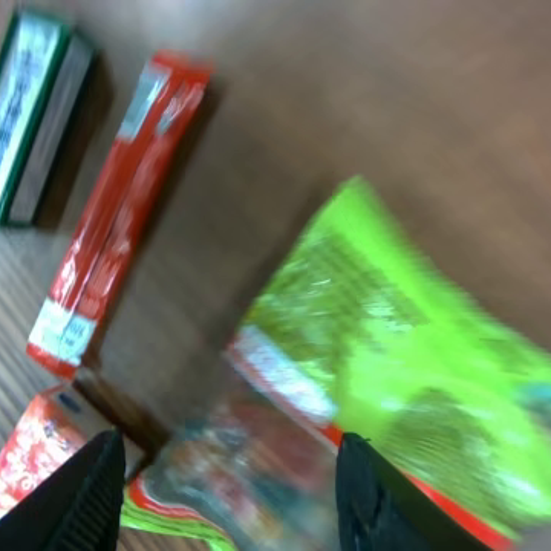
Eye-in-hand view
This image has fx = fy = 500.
How far does the long red sachet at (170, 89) lie from the point of view of this shot? Answer in millimeters.
Answer:
about 217 millimetres
How far is the flat-lying green snack bag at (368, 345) from me, looking through this camera? Answer in millimeters.
Answer:
about 190 millimetres
Should the end effector go left or right so it's aligned with the flat-lying green snack bag?
Answer:
right
In camera terms, does the TCP go up or down to point at the long red sachet?
Answer:
up
